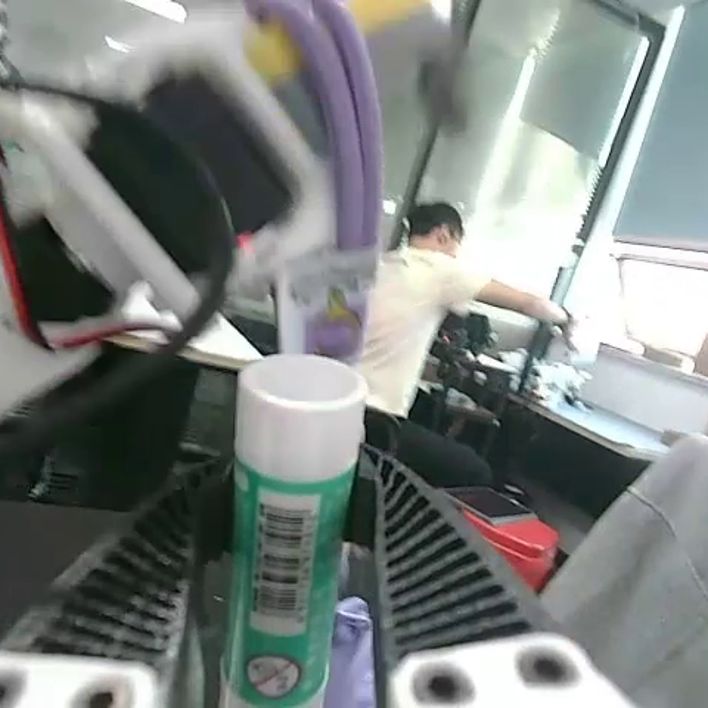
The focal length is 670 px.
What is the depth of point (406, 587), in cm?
9.1
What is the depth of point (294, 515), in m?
0.11
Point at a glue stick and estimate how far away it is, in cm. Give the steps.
Position in the image: (294, 516)
Opposite edges: (233, 529), (341, 535)
Size in pixels = √((341 − 233)² + (535 − 529)²) = 108 px
Actual size ≈ 1.9 cm
Depth = focal length × actual size ÷ size in pixels = 670 × 1.9 ÷ 108 = 11.8 cm
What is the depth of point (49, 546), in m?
0.55
